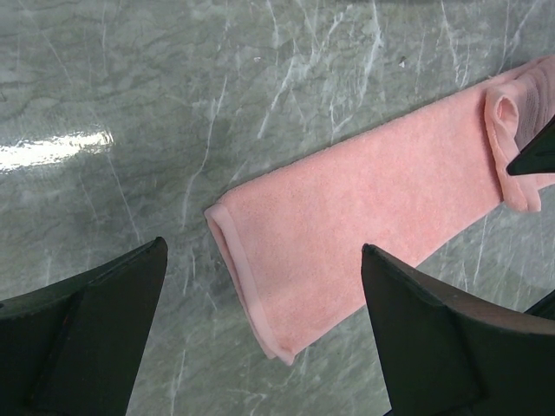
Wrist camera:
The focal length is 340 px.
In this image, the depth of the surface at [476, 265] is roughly 48.1 centimeters.
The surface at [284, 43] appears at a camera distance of 30.4 centimeters.
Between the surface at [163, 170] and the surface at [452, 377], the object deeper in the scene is the surface at [163, 170].
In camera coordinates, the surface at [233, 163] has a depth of 29.3 centimeters.
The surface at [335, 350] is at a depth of 37.2 centimeters.
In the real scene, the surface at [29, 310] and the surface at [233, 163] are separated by 23.0 centimeters, point to point.
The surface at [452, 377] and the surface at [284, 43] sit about 29.8 centimeters from each other.
